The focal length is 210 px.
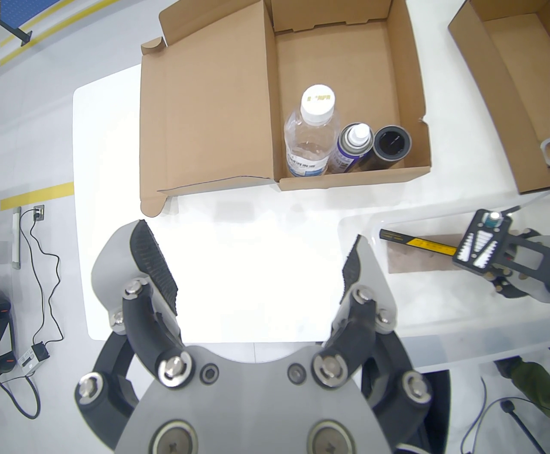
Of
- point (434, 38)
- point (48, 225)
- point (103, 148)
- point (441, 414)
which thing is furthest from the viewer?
point (48, 225)

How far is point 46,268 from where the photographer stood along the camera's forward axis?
54.44 inches

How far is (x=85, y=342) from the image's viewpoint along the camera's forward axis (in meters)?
1.298

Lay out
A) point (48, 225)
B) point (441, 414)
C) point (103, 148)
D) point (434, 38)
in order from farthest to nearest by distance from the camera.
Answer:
point (48, 225) > point (441, 414) > point (103, 148) > point (434, 38)

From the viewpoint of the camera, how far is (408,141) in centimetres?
26.8

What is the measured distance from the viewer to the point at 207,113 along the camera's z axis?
0.351 metres

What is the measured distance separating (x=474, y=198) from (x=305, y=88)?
33.8cm

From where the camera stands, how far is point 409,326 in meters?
0.328

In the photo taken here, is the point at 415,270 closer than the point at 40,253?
Yes

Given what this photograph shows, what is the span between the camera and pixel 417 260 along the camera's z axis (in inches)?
12.87

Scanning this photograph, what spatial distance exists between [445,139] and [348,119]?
163 mm

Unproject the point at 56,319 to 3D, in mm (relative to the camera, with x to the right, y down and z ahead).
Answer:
(-1444, 638, 1348)

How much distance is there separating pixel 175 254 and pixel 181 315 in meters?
0.121

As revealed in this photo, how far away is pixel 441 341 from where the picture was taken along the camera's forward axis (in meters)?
0.318

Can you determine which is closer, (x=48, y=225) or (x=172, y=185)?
(x=172, y=185)

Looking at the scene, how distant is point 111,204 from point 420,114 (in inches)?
22.95

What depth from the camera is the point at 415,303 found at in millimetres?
327

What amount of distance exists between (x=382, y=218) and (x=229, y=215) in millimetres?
267

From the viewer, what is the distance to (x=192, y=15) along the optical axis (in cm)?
33.9

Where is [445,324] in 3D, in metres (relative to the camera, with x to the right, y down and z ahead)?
(0.305, 0.156, 0.318)

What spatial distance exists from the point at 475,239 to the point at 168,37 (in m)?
0.591

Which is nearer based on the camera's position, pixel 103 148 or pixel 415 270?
pixel 415 270

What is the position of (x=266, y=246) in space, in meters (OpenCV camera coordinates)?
(0.011, 0.032, 0.374)
